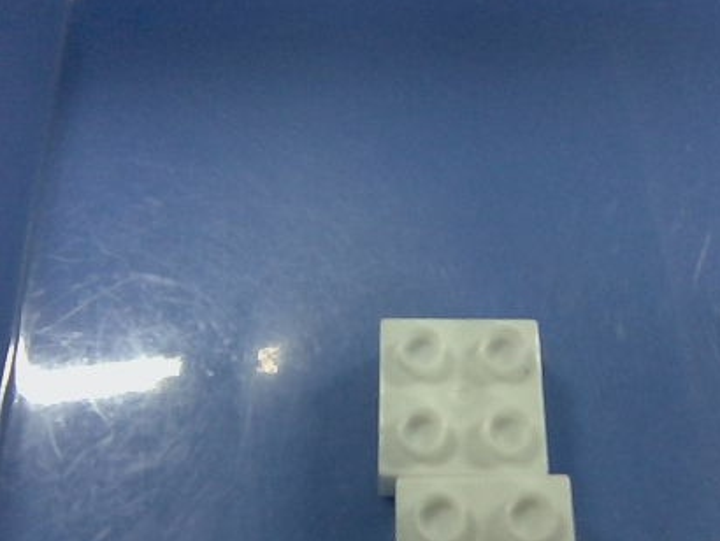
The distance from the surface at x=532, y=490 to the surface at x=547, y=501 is 0.3 centimeters.
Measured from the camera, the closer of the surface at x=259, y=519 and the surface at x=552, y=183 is the surface at x=259, y=519.
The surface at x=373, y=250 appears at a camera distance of 19.4 centimeters.
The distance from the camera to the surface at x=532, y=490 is 14.2 centimeters.
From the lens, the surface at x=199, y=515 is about 16.6 centimeters away.
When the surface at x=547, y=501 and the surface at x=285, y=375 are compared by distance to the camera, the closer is the surface at x=547, y=501.
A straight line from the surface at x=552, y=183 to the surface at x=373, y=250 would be 4.8 centimeters long.
